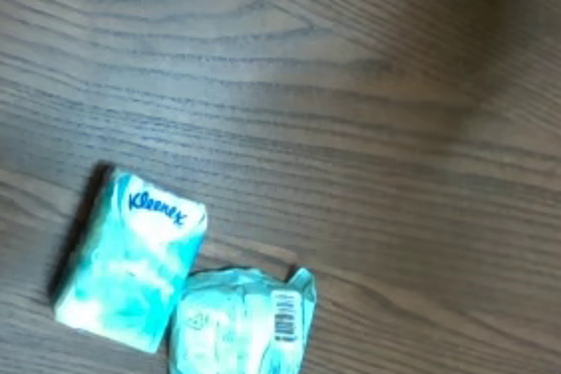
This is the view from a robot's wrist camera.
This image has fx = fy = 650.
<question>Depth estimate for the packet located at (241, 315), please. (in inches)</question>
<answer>Around 12.7 in.</answer>
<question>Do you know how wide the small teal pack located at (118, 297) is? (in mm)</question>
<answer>Around 50 mm.</answer>
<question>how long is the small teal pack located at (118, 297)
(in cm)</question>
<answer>Around 7.2 cm.</answer>
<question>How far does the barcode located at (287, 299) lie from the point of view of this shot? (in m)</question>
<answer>Around 0.332 m.</answer>
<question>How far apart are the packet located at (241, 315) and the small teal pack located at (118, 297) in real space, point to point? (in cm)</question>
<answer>Around 6.5 cm.</answer>
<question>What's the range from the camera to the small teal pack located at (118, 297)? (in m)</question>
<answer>Around 0.296 m.</answer>
